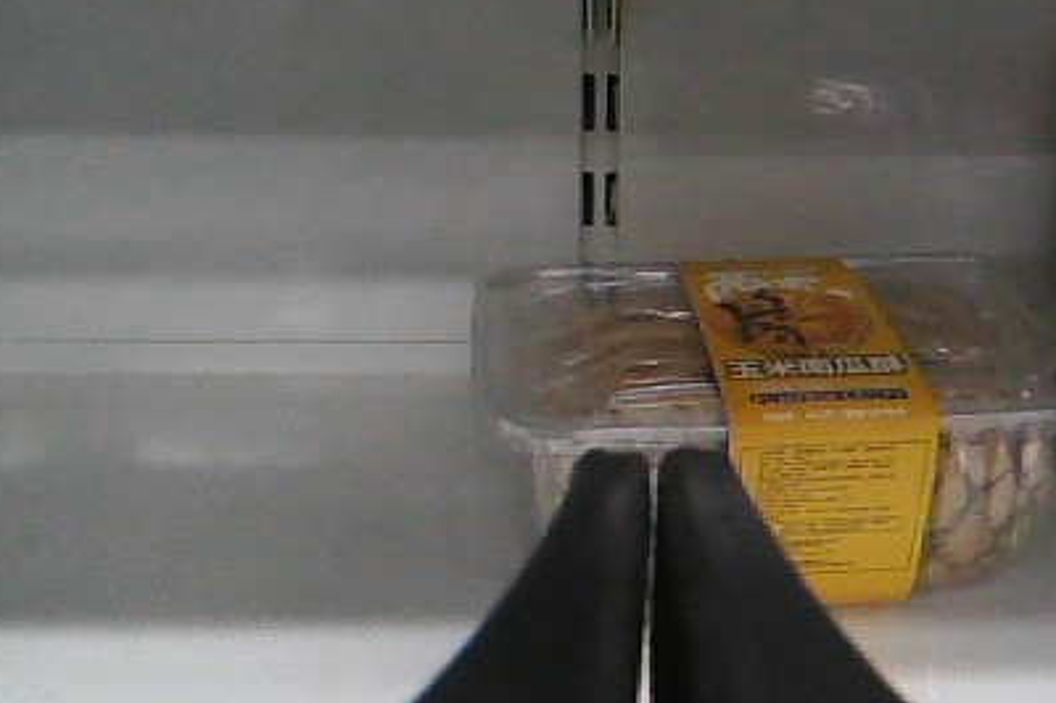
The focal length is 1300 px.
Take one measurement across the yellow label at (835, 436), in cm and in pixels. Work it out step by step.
Physical size ≈ 14.7 cm
Edge pixels: (787, 261), (880, 600)
Size in pixels = √((880 - 787)² + (600 - 261)²) = 352 px
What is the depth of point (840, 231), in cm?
64.7
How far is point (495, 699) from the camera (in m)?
0.076
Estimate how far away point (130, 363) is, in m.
0.667
